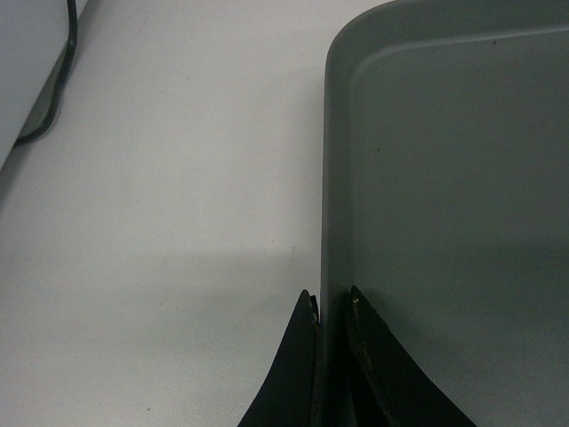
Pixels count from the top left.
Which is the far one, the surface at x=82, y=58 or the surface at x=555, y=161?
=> The surface at x=82, y=58 is more distant.
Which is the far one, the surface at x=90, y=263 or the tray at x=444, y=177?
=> The surface at x=90, y=263 is more distant.
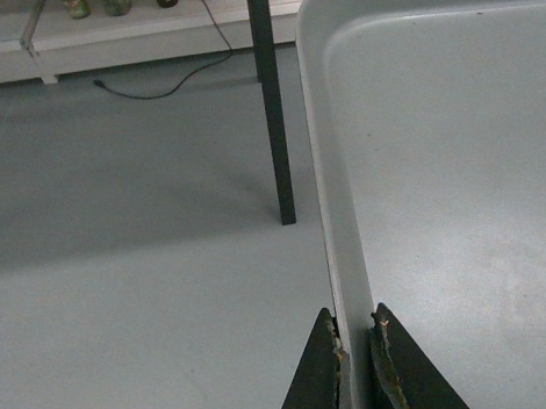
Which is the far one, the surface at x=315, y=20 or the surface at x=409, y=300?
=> The surface at x=315, y=20 is more distant.
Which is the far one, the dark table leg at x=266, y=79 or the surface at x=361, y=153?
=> The dark table leg at x=266, y=79 is more distant.
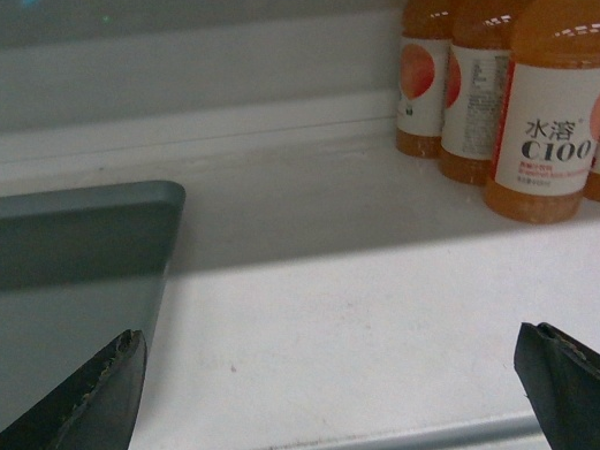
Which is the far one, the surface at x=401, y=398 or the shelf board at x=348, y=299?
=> The shelf board at x=348, y=299 is more distant.
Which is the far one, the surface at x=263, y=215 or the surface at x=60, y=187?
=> The surface at x=60, y=187 is more distant.
